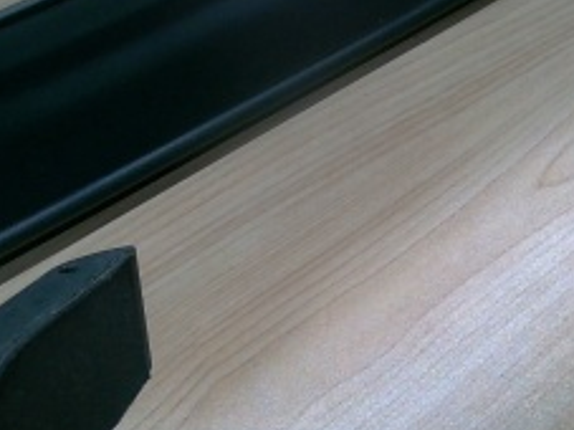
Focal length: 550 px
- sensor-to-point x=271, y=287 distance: 17.4 cm
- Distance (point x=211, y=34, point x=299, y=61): 6.3 cm
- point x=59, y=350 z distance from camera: 7.3 cm
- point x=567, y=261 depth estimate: 15.0 cm
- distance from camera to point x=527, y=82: 21.8 cm
